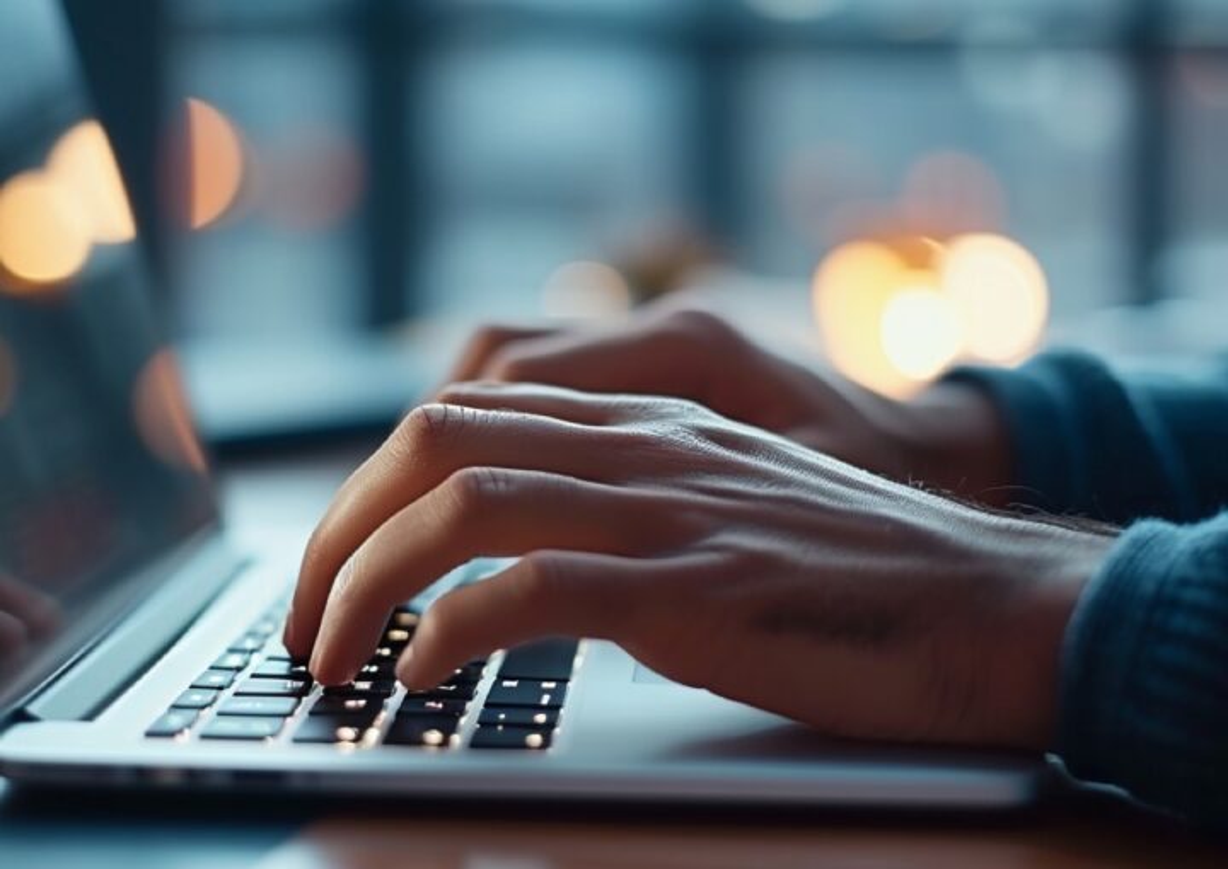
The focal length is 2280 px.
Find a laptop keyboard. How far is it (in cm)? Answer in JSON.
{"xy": [374, 697], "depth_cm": 53.4}
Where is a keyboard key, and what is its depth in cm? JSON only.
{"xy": [243, 728], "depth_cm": 51.1}
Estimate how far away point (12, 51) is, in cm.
64.9
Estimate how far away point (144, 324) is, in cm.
73.9
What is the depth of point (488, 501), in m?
0.522
